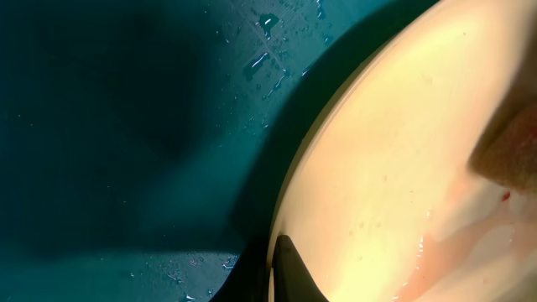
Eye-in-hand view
Determine how far the end effector tips are from the sponge near <513, 143>.
a) 21.6 centimeters b) 10.9 centimeters
b) 10.9 centimeters
How far left or right, up or down, and forward or back must the fingertips move to reach the wet plate near <394, 168>?
a) right 4.8 centimeters, down 2.2 centimeters, forward 1.8 centimeters b) right 4.8 centimeters, up 2.2 centimeters, forward 1.8 centimeters c) left 4.8 centimeters, up 2.2 centimeters, forward 1.8 centimeters d) left 4.8 centimeters, down 2.2 centimeters, forward 1.8 centimeters
b) right 4.8 centimeters, up 2.2 centimeters, forward 1.8 centimeters
